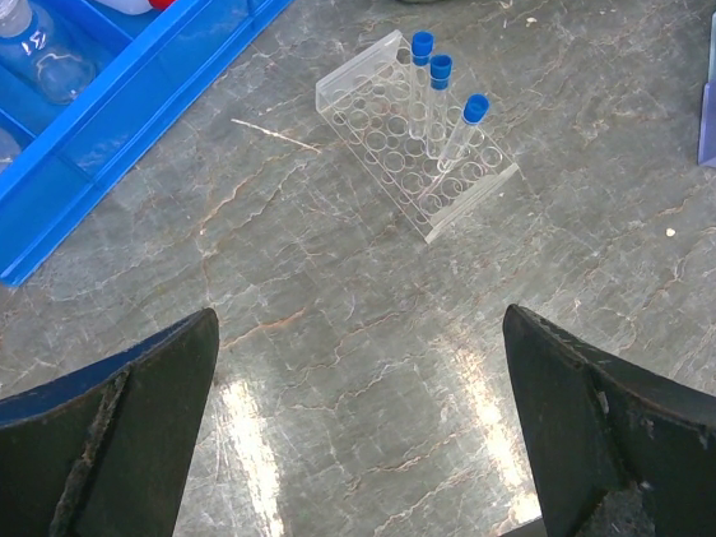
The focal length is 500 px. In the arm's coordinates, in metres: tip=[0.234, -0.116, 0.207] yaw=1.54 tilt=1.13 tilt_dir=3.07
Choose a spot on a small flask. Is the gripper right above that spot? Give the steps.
Small flask: at (26, 40)
Spot straight below the gripper: (339, 356)
Offset right in the image ≈ -0.192 m
Offset up in the image ≈ 0.181 m
Image right, in the arm's axes = (cos(yaw), sin(yaw)) = (cos(1.54), sin(1.54)) = (0.031, 1.000)
Image up, in the arm's axes = (-sin(yaw), cos(yaw)) = (-1.000, 0.031)
Move = offset right * image right + offset up * image up = -0.192 * (0.031, 1.000) + 0.181 * (-1.000, 0.031) = (-0.187, -0.186) m
Goal = tip + move = (0.234, -0.116) + (-0.187, -0.186) = (0.047, -0.302) m
Distance to move = sqrt((-0.187)^2 + (-0.186)^2) = 0.264 m
Lined up (within 0.02 m)? 0.264 >= 0.02, so no
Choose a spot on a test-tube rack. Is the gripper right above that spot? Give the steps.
Test-tube rack: at (363, 97)
Spot straight below the gripper: (339, 356)
Offset right in the image ≈ 0.015 m
Offset up in the image ≈ 0.185 m
Image right, in the arm's axes = (cos(yaw), sin(yaw)) = (cos(1.54), sin(1.54)) = (0.031, 1.000)
Image up, in the arm's axes = (-sin(yaw), cos(yaw)) = (-1.000, 0.031)
Move = offset right * image right + offset up * image up = 0.015 * (0.031, 1.000) + 0.185 * (-1.000, 0.031) = (-0.185, 0.021) m
Goal = tip + move = (0.234, -0.116) + (-0.185, 0.021) = (0.049, -0.095) m
Distance to move = sqrt((-0.185)^2 + 0.021^2) = 0.186 m
Lined up (within 0.02 m)? 0.186 >= 0.02, so no
